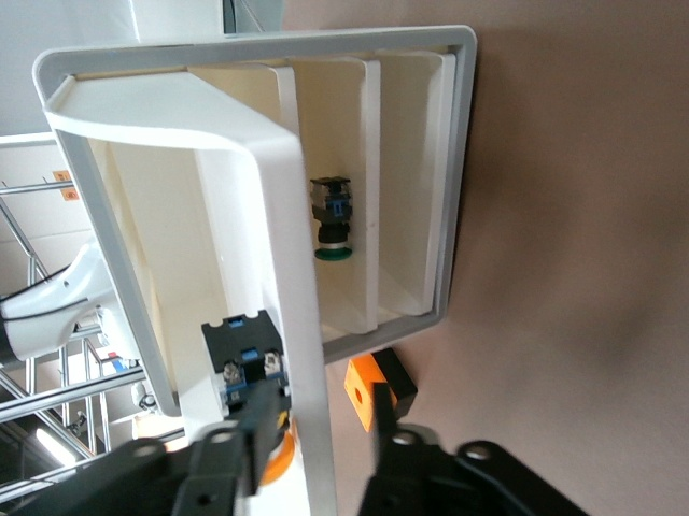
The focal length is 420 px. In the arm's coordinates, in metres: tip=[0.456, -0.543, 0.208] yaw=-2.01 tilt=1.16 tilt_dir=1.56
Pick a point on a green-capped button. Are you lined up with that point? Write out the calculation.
Green-capped button: at (332, 220)
Where the gripper would land if it went straight down: (648, 290)
Offset right in the picture ≈ -0.224 m
Offset up in the picture ≈ -0.015 m (as if seen from straight overhead; perspective puts the point's pixel above the landing spot)
Picture right, in the arm's axes = (cos(yaw), sin(yaw)) = (cos(-2.01), sin(-2.01)) = (-0.425, -0.905)
Picture up, in the arm's axes = (-sin(yaw), cos(yaw)) = (0.905, -0.425)
Move = offset right × picture right + offset up × picture up = -0.224 × (-0.425, -0.905) + (-0.015) × (0.905, -0.425) = (0.082, 0.209) m
Goal = tip + move = (0.456, -0.543) + (0.082, 0.209) = (0.538, -0.334) m
Length of the move = √(0.082² + 0.209²) = 0.225 m
Lined up (within 0.02 m)? 0.225 ≥ 0.02, so no
